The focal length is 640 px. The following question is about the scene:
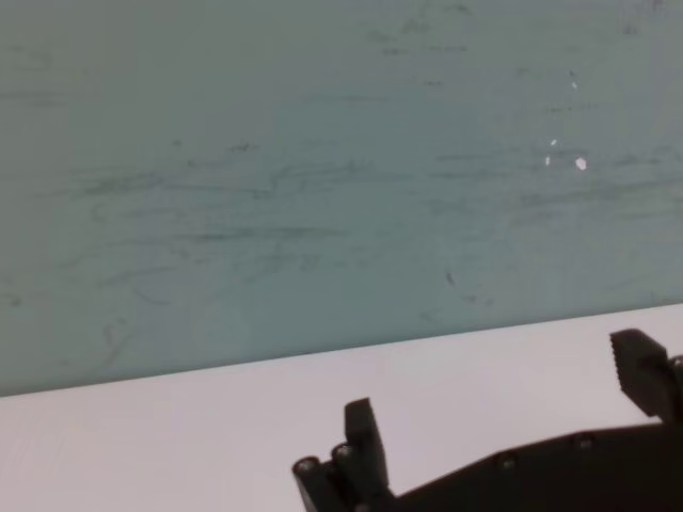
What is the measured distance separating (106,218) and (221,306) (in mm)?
103

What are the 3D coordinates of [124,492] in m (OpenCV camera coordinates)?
(-0.120, 0.120, 0.347)

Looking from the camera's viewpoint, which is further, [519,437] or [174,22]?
[174,22]

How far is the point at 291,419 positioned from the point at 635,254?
1.004ft

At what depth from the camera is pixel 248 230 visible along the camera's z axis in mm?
471

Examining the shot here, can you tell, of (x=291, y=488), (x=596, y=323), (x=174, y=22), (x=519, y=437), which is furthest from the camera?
(x=596, y=323)

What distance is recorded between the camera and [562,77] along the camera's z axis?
1.542 ft

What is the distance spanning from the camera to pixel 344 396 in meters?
0.426

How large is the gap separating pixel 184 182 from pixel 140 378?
0.499ft

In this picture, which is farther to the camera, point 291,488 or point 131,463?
point 131,463

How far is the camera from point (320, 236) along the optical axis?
18.85 inches

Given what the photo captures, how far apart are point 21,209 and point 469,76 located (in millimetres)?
326

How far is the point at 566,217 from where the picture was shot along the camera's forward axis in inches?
19.66

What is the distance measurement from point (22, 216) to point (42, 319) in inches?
3.01

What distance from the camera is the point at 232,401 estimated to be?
0.434 meters

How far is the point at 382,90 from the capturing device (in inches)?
17.96

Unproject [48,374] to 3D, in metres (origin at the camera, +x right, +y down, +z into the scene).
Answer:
(-0.224, 0.080, 0.482)

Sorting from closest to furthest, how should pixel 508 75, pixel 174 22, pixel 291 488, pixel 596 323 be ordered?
pixel 291 488 < pixel 174 22 < pixel 508 75 < pixel 596 323

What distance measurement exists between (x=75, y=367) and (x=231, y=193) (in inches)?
6.94

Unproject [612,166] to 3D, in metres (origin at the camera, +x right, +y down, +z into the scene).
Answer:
(0.200, -0.077, 0.493)

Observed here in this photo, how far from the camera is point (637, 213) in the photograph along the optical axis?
0.506 meters

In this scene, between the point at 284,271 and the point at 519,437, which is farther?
the point at 284,271

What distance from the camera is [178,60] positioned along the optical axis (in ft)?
1.423
